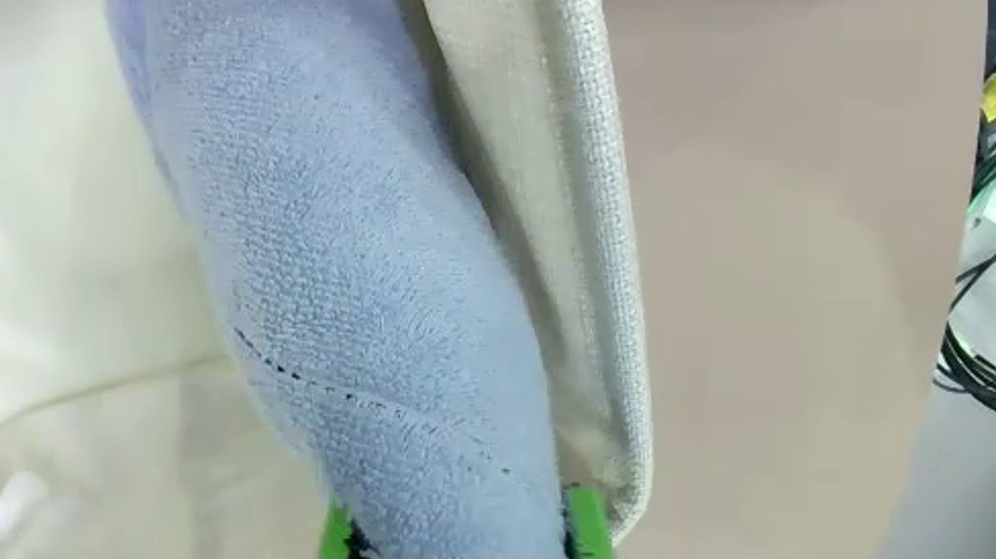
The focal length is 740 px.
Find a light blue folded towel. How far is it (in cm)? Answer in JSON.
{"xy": [345, 349], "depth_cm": 12.5}
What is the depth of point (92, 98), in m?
0.22
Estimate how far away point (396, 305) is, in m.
0.13
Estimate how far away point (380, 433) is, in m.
0.12
